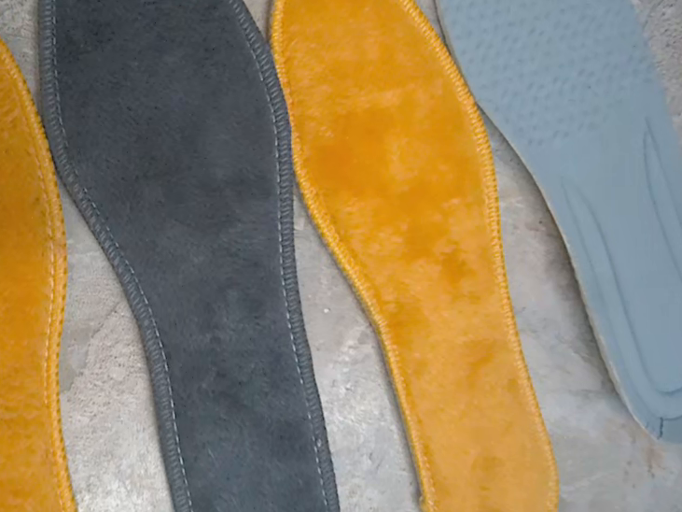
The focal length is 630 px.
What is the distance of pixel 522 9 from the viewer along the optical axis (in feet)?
0.923

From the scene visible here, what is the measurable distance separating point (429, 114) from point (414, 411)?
11.0 centimetres

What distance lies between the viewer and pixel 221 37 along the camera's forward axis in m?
0.220

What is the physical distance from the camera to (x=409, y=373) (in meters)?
0.269

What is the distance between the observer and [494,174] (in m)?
0.278

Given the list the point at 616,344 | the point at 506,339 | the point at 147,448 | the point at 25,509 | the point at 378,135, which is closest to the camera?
the point at 25,509

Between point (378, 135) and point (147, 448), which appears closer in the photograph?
point (147, 448)

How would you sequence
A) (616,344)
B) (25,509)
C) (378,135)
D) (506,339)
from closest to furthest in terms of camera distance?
(25,509) → (378,135) → (506,339) → (616,344)

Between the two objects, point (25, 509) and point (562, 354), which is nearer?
point (25, 509)

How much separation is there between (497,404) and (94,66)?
20.4cm

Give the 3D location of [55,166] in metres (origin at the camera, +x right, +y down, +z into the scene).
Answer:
(-0.100, -0.029, 0.202)

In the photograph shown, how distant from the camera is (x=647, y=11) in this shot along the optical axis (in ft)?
1.024

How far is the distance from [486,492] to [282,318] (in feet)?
0.372

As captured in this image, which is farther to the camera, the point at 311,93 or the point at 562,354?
the point at 562,354

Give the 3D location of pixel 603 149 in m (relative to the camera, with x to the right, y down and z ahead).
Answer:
(0.104, -0.044, 0.304)

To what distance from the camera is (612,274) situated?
1.023 ft

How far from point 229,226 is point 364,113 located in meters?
0.068

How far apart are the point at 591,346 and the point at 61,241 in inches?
9.06

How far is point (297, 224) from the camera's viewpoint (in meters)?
0.246

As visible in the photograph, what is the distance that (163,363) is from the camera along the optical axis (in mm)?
223

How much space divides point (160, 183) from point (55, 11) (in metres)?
0.067

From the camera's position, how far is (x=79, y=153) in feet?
0.663

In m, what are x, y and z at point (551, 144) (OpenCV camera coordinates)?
(0.082, -0.045, 0.293)
